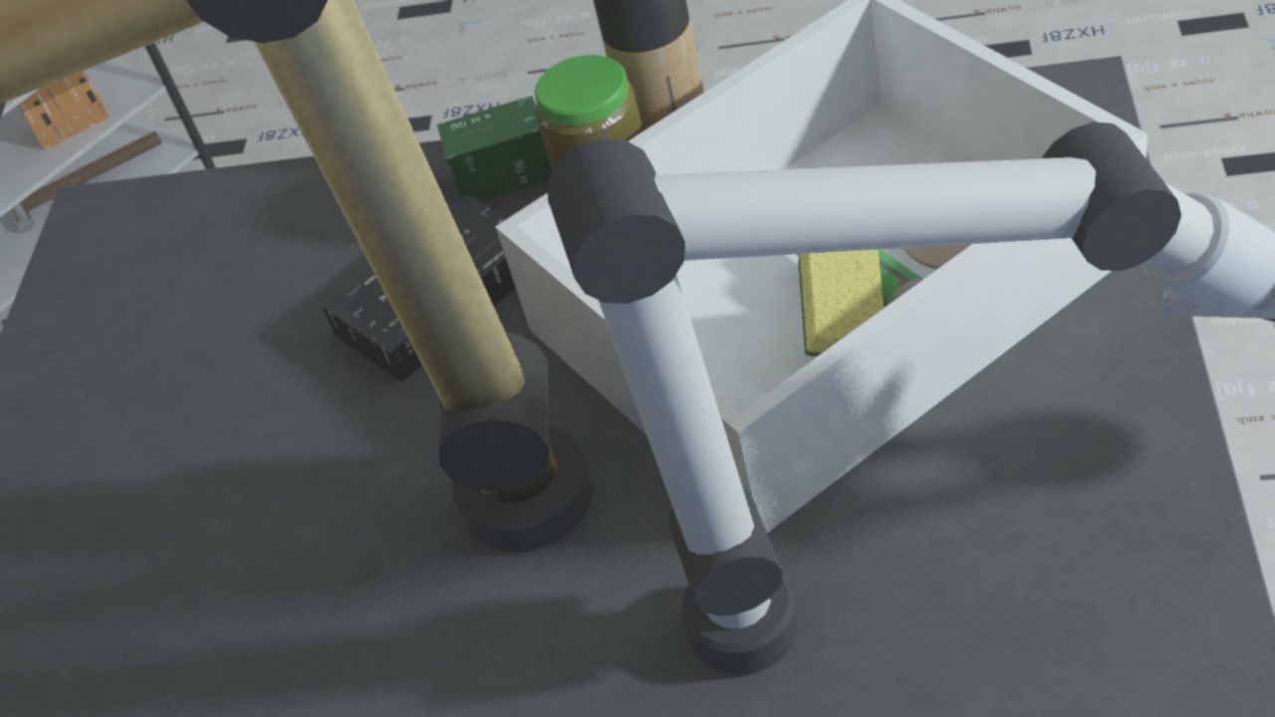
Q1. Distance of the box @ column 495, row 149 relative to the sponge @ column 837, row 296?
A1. 0.39 metres

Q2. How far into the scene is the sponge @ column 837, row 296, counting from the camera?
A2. 1.22 metres

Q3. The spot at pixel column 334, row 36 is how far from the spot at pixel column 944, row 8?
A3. 2.17 metres

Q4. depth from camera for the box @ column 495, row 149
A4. 1.46 metres

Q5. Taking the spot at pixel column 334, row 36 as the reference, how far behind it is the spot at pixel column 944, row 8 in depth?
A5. 2.00 metres

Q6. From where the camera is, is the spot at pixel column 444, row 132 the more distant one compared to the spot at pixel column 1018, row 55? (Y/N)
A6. N

